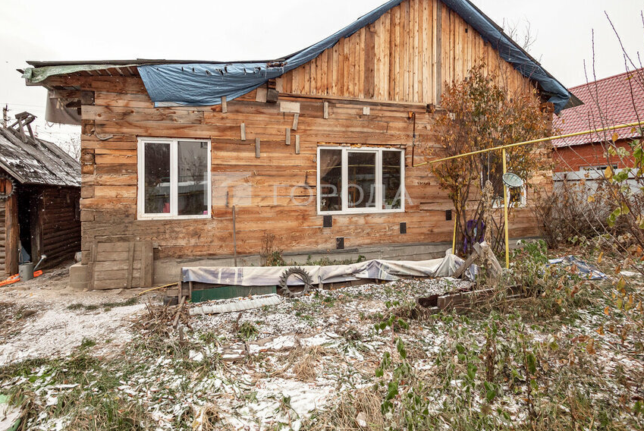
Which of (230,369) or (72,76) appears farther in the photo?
(72,76)

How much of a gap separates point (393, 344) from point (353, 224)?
4047 millimetres

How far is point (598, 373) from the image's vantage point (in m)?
3.13

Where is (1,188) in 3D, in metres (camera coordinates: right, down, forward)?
(-7.63, -0.64, 8.40)

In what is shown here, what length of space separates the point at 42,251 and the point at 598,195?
38.2 feet

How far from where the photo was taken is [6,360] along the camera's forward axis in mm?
3612

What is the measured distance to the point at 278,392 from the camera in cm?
300

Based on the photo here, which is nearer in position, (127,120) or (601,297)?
(601,297)

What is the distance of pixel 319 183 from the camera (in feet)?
24.8

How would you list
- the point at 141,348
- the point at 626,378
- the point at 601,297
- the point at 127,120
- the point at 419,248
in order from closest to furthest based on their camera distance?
the point at 626,378
the point at 141,348
the point at 601,297
the point at 127,120
the point at 419,248

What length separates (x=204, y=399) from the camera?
9.48 feet

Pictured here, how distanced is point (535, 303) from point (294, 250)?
418 centimetres

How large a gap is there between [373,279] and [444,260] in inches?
58.3

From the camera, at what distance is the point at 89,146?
6176 mm

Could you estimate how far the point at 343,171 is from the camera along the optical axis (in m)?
7.76

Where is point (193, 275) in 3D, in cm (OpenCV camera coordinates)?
(-200, 94, 555)

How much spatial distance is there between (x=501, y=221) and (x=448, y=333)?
4455 millimetres

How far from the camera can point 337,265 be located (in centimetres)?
697

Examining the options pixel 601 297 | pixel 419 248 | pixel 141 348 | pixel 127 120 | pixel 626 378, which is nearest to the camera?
pixel 626 378

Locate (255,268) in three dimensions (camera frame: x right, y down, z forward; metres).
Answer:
(-1.09, 0.86, 5.87)

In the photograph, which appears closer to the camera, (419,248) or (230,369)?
(230,369)

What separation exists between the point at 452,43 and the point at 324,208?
16.5 feet

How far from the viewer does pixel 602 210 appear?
9.18 m
